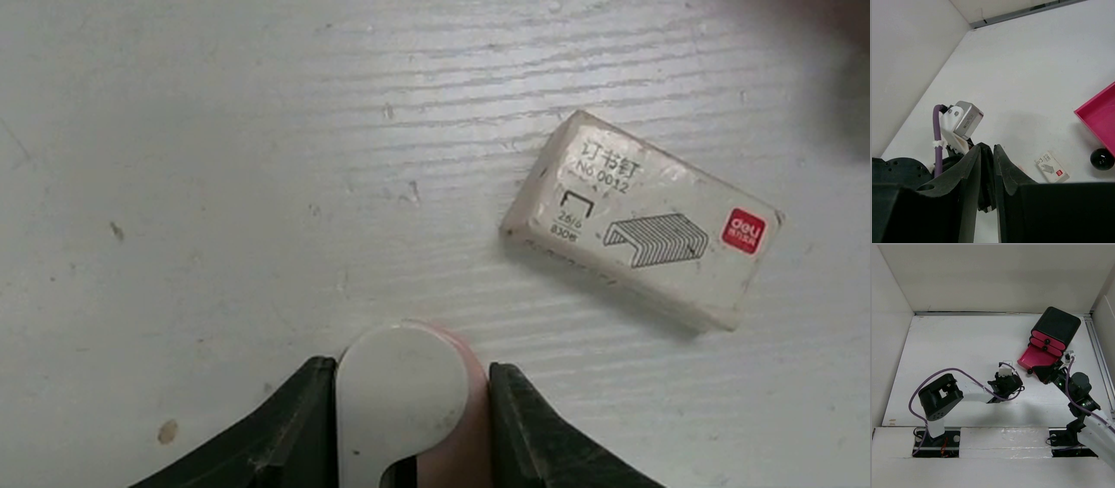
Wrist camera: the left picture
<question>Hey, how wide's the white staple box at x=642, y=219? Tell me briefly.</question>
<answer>Somewhere near 3.1 centimeters.</answer>
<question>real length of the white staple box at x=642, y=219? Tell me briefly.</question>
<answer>Best guess, 5.5 centimeters.</answer>
